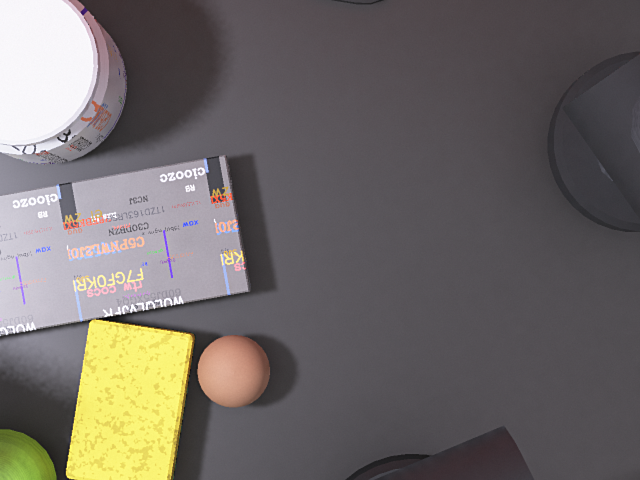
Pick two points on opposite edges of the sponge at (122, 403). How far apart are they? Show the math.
True span: about 5.8 cm
Edges: (78, 397), (183, 413)
Span in the image = sqrt((183 - 78)^2 + (413 - 397)^2) = 106 px
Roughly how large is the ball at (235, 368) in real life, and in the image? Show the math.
True span: about 3.8 cm
Edges: (208, 396), (258, 346)
Span in the image = sqrt((258 - 208)^2 + (396 - 346)^2) = 71 px
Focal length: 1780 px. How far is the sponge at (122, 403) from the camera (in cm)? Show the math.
Depth = focal length * true span / span in the image = 1780 * 5.8 / 106 = 97.4 cm
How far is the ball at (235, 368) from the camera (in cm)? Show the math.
Depth = focal length * true span / span in the image = 1780 * 3.8 / 71 = 95.3 cm
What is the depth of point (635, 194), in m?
0.883
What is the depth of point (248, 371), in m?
0.957
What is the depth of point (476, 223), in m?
0.997
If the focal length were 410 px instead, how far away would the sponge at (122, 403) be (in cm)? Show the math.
Depth = focal length * true span / span in the image = 410 * 5.8 / 106 = 22.4 cm
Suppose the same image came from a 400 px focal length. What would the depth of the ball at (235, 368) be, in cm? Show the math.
Depth = focal length * true span / span in the image = 400 * 3.8 / 71 = 21.4 cm
